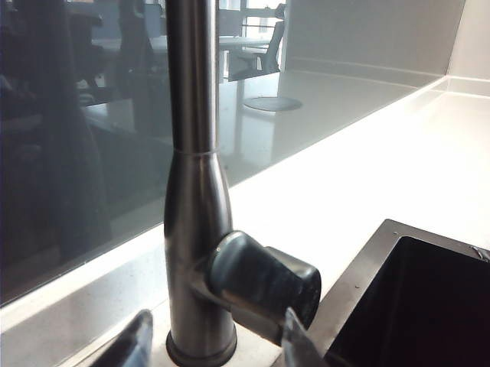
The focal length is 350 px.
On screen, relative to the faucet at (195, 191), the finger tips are lower.
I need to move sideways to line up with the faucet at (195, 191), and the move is 0.021m to the left.
